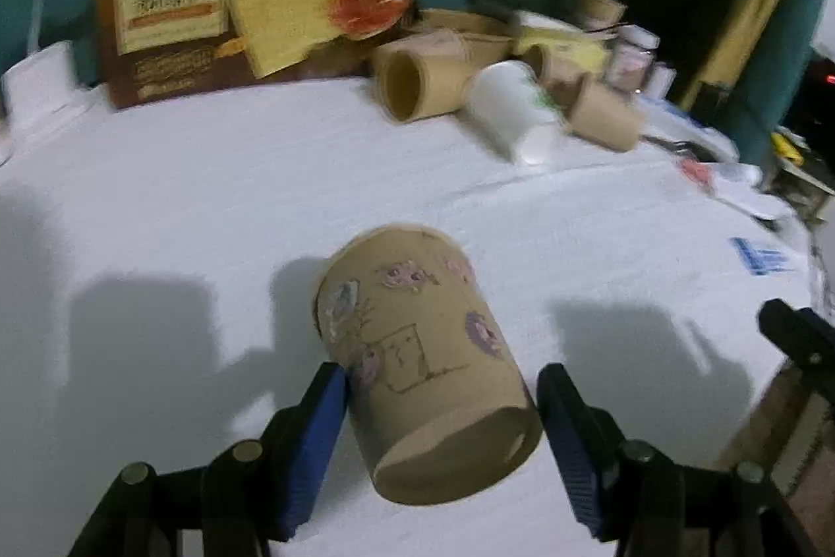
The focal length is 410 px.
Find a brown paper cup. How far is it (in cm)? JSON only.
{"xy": [445, 419], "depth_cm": 9.5}
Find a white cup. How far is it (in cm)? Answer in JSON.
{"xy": [518, 115], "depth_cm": 32.1}
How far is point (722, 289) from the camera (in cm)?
30.0
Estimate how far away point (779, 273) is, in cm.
34.4
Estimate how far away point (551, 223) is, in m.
0.303
